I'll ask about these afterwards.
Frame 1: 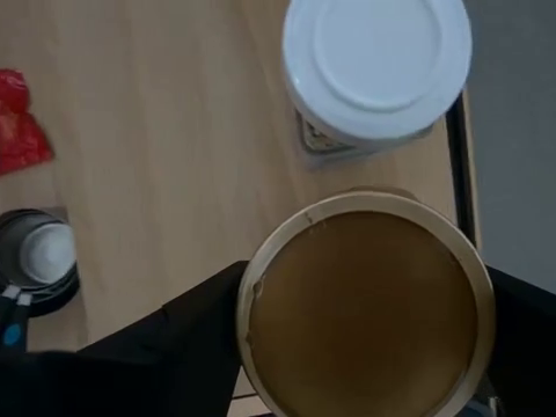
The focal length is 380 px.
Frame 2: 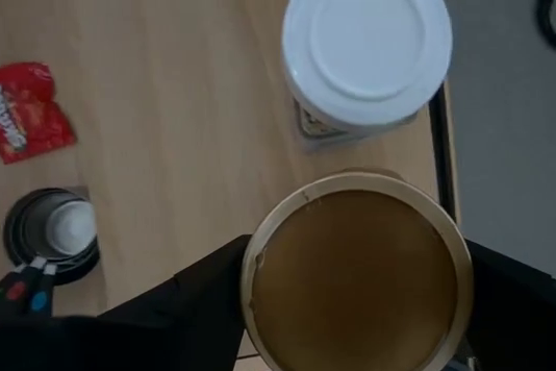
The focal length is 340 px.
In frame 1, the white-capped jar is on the right.
